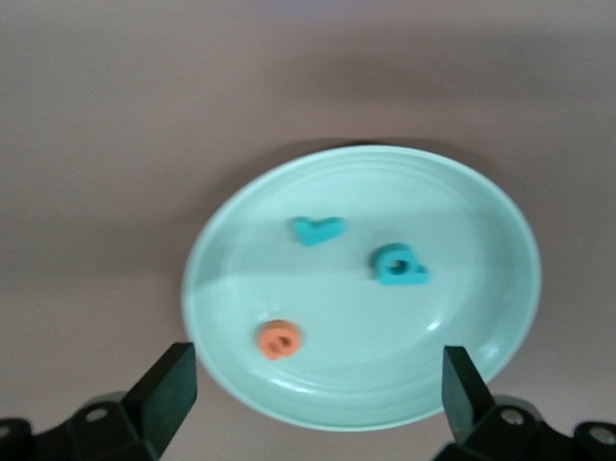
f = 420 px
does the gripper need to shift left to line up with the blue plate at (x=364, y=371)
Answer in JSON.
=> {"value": false}
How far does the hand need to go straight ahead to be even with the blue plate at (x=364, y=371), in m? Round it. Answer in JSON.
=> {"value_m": 0.11}
